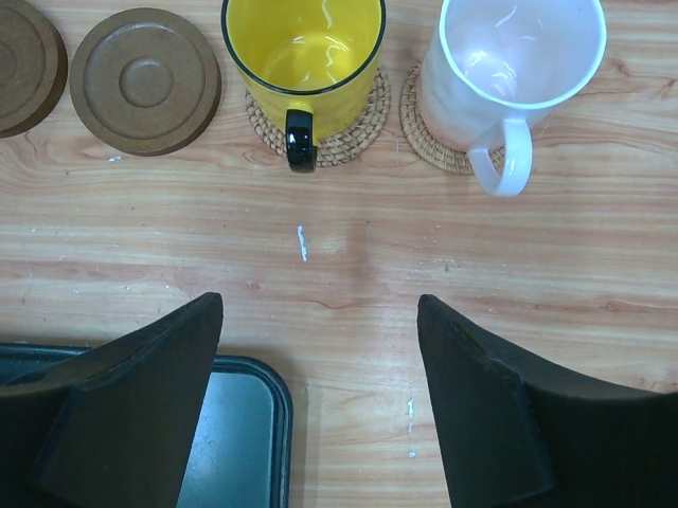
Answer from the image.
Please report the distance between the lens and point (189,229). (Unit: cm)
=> 30.5
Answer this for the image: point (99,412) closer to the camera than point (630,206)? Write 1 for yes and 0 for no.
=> 1
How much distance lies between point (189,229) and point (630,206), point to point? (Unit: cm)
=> 32.9
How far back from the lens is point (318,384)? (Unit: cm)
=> 29.7
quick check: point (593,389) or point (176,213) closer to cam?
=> point (593,389)
